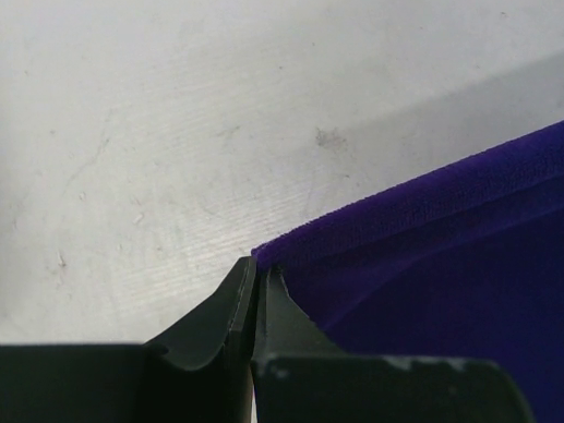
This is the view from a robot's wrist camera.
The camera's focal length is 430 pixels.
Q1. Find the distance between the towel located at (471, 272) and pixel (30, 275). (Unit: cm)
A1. about 28.3 cm

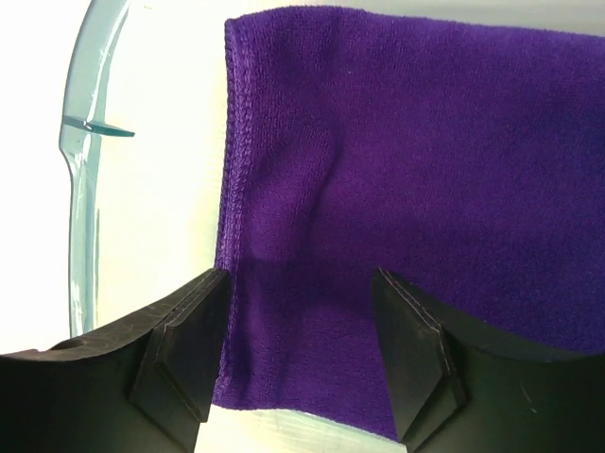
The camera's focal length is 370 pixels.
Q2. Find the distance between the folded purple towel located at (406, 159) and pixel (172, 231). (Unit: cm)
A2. about 13.6 cm

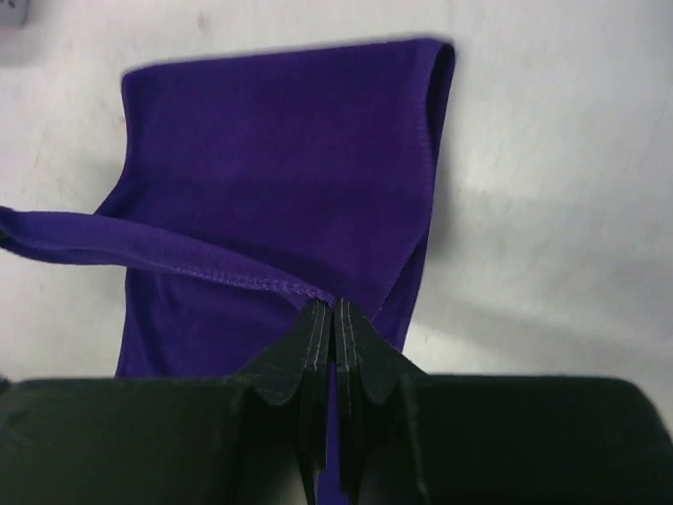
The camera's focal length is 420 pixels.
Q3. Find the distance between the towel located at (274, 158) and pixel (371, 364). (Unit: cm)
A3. about 25.9 cm

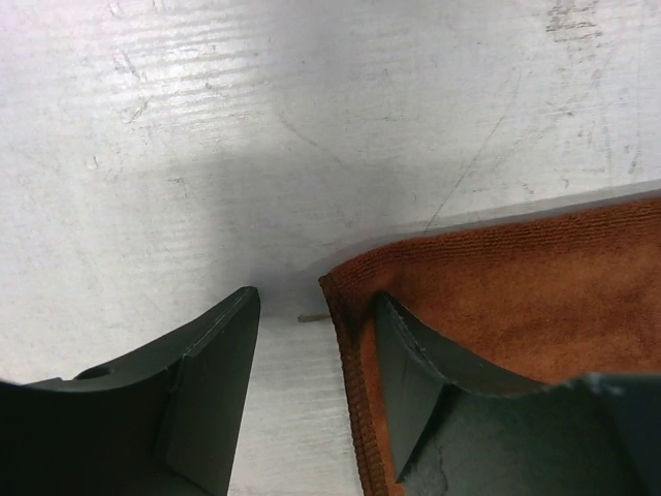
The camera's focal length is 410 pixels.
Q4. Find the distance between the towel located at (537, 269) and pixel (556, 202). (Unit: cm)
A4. about 2.6 cm

